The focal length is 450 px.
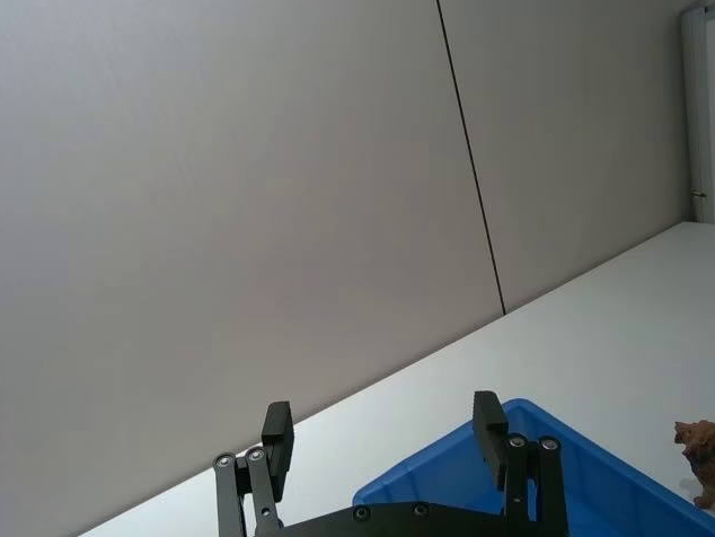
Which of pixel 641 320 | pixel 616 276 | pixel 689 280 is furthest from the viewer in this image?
pixel 616 276

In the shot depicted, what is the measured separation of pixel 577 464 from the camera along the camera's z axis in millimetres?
344

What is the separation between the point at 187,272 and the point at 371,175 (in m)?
0.252

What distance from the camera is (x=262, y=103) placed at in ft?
1.640

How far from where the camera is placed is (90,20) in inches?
16.72

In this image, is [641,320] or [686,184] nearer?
[641,320]

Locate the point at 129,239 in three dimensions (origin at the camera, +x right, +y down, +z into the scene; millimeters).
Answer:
(-244, -31, 473)

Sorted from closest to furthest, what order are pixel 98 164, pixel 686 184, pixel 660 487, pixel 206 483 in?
pixel 660 487
pixel 98 164
pixel 206 483
pixel 686 184

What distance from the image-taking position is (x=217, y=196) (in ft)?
1.639

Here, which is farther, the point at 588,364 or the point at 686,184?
the point at 686,184

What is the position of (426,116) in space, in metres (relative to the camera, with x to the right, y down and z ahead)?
(0.091, -0.200, 0.581)

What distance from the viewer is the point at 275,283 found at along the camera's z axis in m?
0.545

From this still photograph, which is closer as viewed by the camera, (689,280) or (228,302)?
(228,302)

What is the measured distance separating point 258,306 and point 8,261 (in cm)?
25.4

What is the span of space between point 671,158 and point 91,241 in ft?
2.923

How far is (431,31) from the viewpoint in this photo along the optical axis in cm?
56.1

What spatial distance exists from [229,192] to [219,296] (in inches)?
4.77

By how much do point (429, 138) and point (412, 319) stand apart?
25.0 centimetres

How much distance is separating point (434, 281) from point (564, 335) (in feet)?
0.609

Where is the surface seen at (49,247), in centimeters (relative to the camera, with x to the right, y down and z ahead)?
(-31.2, -2.1, 44.6)

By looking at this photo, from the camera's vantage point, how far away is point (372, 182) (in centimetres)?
56.9

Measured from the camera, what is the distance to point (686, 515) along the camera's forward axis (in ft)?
0.881

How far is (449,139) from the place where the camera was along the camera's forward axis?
600 millimetres
